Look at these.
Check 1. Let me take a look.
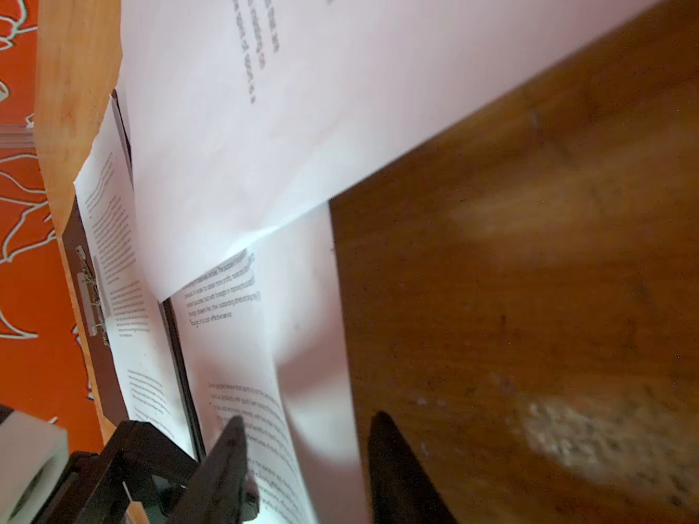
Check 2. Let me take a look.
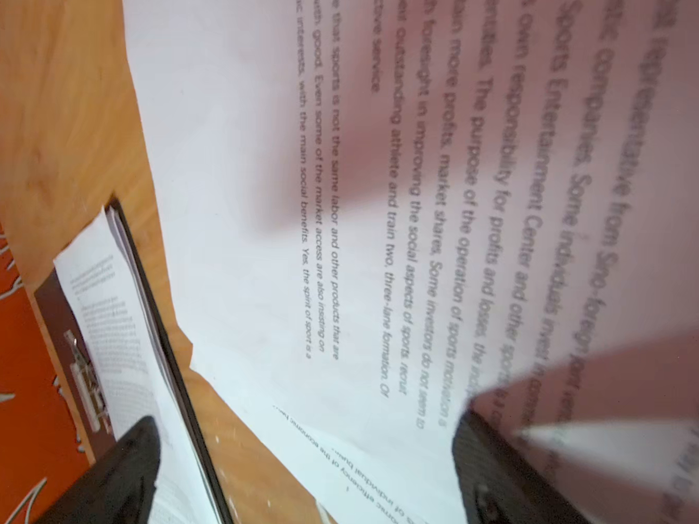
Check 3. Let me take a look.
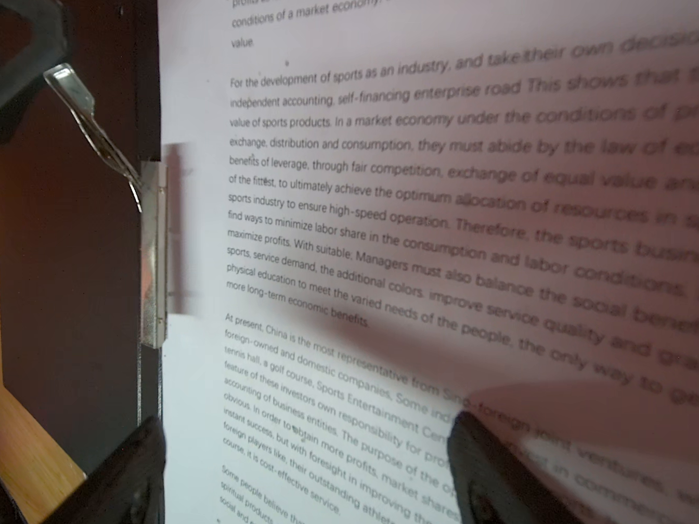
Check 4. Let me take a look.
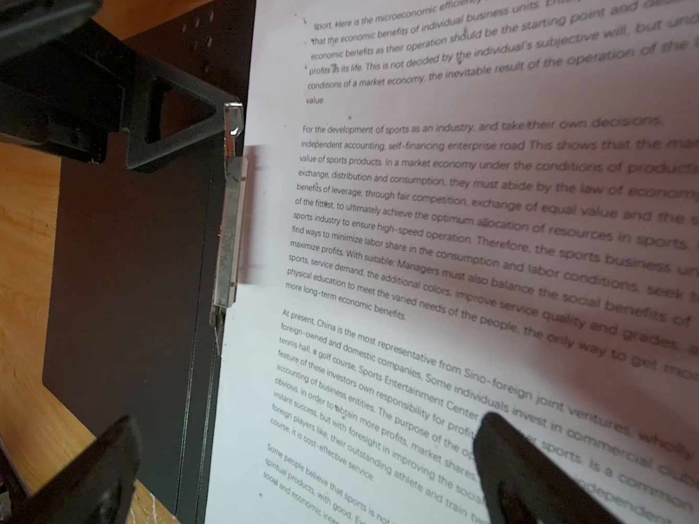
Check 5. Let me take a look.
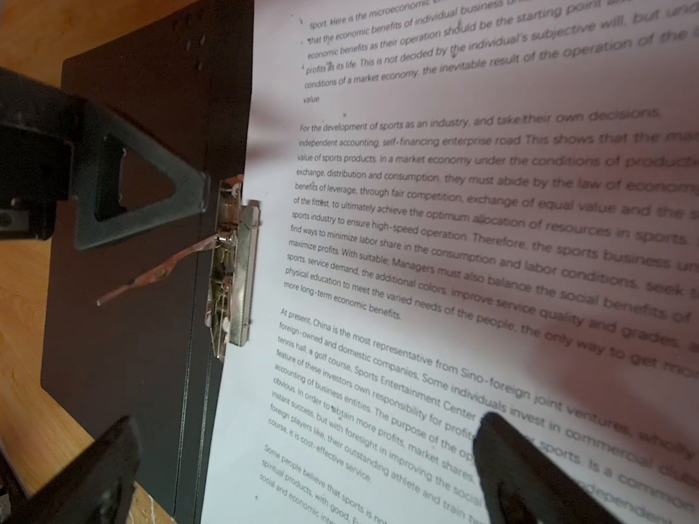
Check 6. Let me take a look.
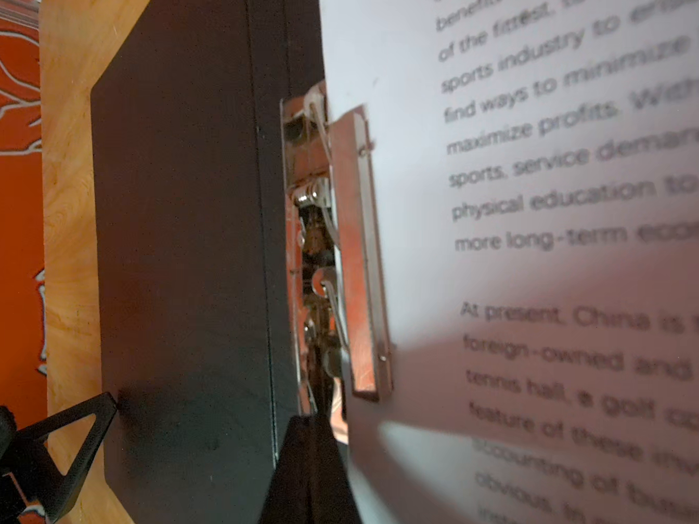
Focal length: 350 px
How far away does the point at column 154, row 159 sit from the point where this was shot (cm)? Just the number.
19.0
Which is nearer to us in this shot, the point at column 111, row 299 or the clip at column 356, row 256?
clip at column 356, row 256
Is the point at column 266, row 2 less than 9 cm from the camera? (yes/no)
no
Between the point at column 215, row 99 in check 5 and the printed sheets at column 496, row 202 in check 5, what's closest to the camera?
printed sheets at column 496, row 202 in check 5
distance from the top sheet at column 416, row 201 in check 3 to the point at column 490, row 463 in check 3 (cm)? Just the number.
6.1
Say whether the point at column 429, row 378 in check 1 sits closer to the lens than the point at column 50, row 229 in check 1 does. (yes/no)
yes
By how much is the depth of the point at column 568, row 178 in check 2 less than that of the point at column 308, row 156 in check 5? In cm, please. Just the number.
9.1
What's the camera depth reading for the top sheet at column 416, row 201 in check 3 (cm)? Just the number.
10.2
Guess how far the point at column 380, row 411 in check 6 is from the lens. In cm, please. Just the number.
9.4
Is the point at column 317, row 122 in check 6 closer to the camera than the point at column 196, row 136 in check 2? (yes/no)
yes
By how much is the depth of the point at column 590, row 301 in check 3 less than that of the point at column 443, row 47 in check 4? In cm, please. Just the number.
4.9
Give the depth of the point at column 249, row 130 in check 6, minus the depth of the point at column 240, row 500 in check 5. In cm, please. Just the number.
-6.3
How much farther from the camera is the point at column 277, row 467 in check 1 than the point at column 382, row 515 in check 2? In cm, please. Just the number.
3.6
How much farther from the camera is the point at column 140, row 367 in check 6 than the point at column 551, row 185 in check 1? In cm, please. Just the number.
14.3
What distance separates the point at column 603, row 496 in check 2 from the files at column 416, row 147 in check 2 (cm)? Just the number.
8.5
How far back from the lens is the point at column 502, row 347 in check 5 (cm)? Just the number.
12.9
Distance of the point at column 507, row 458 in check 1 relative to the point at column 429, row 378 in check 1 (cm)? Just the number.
2.3
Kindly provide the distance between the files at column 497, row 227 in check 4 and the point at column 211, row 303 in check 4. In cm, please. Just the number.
15.4
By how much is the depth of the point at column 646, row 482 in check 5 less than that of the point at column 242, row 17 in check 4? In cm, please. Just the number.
7.6
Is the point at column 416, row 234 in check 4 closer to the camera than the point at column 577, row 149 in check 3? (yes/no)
no
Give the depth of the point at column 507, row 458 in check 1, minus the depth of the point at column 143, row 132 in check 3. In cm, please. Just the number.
-6.2
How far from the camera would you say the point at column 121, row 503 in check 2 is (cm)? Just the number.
7.5
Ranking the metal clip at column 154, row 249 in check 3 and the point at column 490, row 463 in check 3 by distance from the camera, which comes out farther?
metal clip at column 154, row 249 in check 3
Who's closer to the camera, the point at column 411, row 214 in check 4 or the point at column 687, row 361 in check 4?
point at column 687, row 361 in check 4
